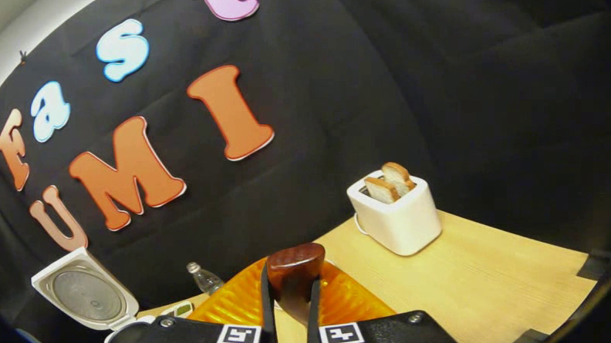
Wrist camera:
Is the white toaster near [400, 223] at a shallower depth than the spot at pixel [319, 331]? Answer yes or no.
No.
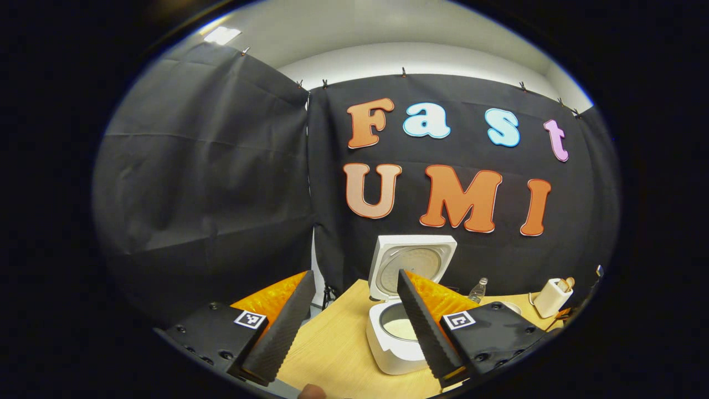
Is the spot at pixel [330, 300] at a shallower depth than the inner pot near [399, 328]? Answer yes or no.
No.
